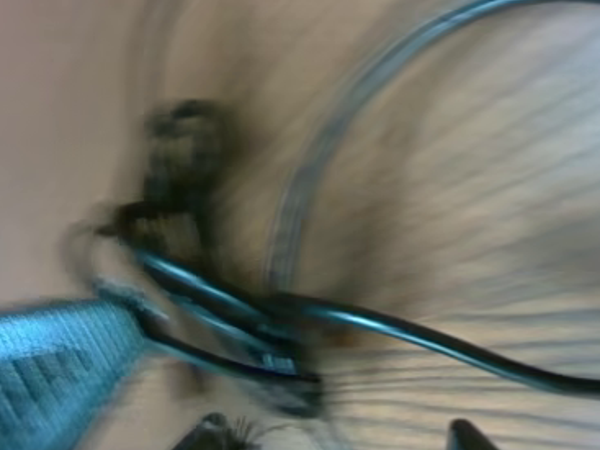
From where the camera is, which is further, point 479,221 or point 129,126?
point 129,126

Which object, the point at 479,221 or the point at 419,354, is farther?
the point at 419,354

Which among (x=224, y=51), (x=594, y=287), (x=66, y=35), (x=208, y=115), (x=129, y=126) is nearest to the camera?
(x=594, y=287)

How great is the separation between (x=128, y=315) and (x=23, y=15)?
0.358 m

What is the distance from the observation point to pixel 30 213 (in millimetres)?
518

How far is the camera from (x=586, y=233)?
0.454ft

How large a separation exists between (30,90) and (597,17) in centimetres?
42.3

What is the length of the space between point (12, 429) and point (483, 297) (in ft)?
0.445

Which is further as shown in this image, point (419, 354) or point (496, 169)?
point (419, 354)

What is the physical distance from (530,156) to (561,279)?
0.037 metres

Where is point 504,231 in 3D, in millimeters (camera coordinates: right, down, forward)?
(63, 2, 157)

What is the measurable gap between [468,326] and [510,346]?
0.62 inches

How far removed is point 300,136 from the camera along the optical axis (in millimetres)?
216

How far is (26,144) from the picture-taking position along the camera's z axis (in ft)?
1.558

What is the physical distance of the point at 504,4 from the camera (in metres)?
0.142

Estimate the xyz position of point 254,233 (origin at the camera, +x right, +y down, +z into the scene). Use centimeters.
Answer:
(-2.1, 0.4, 25.5)

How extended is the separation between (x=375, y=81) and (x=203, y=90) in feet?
0.348

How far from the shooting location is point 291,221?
0.761 ft

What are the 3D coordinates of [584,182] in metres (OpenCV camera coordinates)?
(0.076, -0.012, 0.136)

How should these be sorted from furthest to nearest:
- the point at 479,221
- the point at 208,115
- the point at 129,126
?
the point at 129,126 > the point at 208,115 > the point at 479,221

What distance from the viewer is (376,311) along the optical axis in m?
0.205

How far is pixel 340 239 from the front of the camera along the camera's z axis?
0.693ft

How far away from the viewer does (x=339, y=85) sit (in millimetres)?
194
